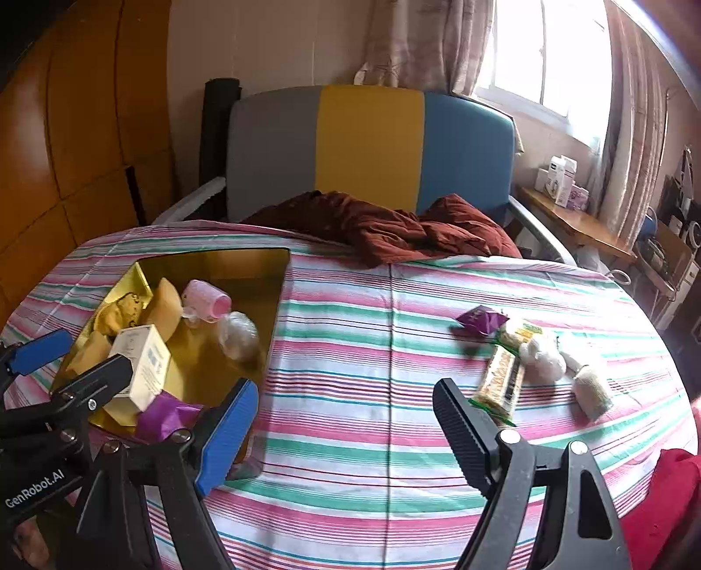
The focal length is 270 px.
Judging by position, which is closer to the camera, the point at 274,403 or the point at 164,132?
the point at 274,403

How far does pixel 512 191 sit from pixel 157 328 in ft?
4.778

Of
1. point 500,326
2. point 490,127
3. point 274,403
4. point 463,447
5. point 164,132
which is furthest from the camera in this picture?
point 164,132

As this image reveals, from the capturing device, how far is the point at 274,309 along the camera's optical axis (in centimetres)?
34.0

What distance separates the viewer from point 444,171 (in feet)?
2.737

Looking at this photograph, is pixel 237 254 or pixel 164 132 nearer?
pixel 237 254

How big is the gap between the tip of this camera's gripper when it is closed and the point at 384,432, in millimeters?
128

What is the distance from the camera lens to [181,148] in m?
1.097

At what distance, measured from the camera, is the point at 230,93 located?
827 millimetres

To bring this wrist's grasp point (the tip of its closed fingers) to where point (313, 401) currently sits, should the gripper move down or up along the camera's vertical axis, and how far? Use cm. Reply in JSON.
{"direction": "down", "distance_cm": 5.5}

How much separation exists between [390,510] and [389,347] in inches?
7.00

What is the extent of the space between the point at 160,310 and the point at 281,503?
0.248m

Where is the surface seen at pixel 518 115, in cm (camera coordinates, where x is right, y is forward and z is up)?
(85.5, 86.1, 93.7)

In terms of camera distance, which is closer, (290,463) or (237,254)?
(290,463)

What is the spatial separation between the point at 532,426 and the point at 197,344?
40.1 cm

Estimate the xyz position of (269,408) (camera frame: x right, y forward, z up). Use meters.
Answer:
(-0.072, 0.241, -0.099)

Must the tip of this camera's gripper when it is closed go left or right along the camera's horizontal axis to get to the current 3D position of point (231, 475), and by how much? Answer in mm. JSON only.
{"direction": "left", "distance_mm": 90}

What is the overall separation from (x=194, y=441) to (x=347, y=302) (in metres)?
0.296

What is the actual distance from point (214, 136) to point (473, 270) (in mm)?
1137

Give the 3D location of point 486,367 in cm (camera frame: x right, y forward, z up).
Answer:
(17.0, 28.5, -7.3)

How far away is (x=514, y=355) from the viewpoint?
281mm

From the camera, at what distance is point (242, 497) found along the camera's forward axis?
6.68 inches

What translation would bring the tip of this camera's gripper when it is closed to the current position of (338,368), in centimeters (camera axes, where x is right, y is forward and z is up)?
(-0.7, 14.7, -2.8)

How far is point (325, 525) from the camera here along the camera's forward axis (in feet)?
0.516

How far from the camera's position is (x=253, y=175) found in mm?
923

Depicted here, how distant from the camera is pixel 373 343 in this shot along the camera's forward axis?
12.03 inches

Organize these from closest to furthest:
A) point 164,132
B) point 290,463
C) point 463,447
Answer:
1. point 463,447
2. point 290,463
3. point 164,132
